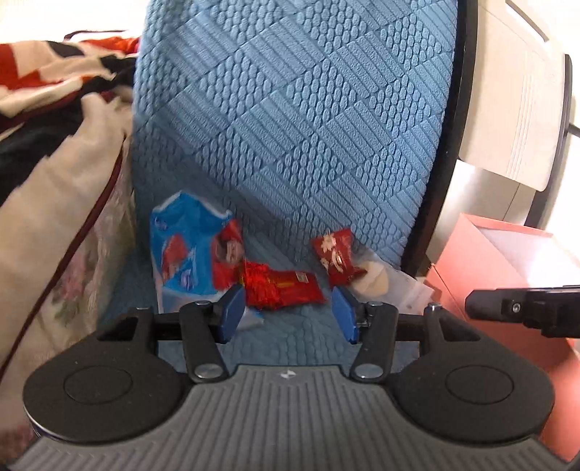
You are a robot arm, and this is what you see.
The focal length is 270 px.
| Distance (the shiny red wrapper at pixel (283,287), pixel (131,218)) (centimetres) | 19.4 |
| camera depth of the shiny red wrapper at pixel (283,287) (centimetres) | 29.4 |
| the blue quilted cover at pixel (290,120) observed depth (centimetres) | 26.8 |
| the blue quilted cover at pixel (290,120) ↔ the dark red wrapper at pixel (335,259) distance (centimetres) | 16.8 |
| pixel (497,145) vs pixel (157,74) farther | pixel (497,145) |
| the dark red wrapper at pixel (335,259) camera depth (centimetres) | 32.1 |
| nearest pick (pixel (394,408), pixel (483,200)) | pixel (394,408) |
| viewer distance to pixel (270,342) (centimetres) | 24.4 |
